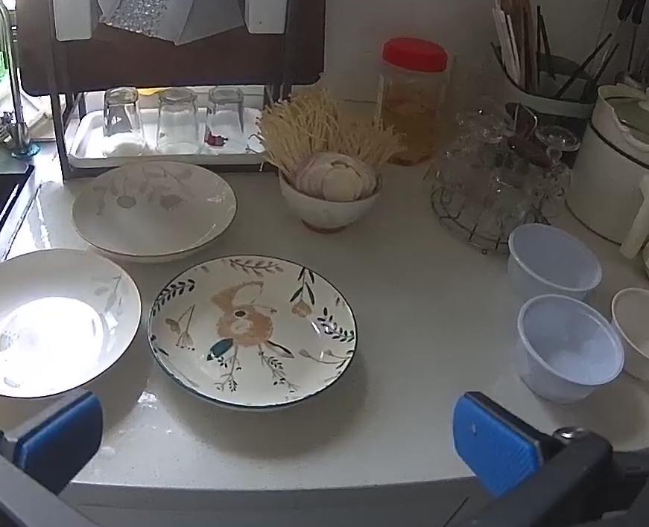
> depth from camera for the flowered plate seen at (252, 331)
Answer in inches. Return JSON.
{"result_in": 20.3}
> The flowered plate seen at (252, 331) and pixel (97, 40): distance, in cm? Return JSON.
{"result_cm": 44.6}
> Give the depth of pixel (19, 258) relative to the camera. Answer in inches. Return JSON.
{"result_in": 19.9}
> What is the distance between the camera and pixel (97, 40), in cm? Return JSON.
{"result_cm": 65.1}
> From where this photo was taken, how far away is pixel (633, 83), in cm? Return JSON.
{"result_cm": 77.0}
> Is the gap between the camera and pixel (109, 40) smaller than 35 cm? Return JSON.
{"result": false}
